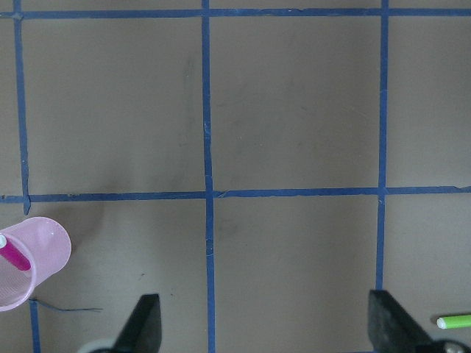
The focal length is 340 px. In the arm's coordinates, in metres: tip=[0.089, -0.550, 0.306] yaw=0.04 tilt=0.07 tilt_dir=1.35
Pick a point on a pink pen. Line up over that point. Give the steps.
Pink pen: at (9, 251)
Where the gripper would land: (243, 212)
Error right in the picture ≈ -0.260 m
Error up in the picture ≈ -0.026 m
Picture right, in the arm's axes = (cos(yaw), sin(yaw)) = (cos(0.04), sin(0.04)) = (0.999, 0.040)
Picture up, in the arm's axes = (-sin(yaw), cos(yaw)) = (-0.040, 0.999)
Move = error right · picture right + error up · picture up = -0.260 · (0.999, 0.040) + (-0.026) · (-0.040, 0.999) = (-0.259, -0.036) m
New position = tip + move = (0.089, -0.550) + (-0.259, -0.036) = (-0.170, -0.586) m
Distance to move = √((-0.259)² + (-0.036)²) = 0.261 m
Lined up before the move (within 0.02 m)? 0.261 ≥ 0.02, so no
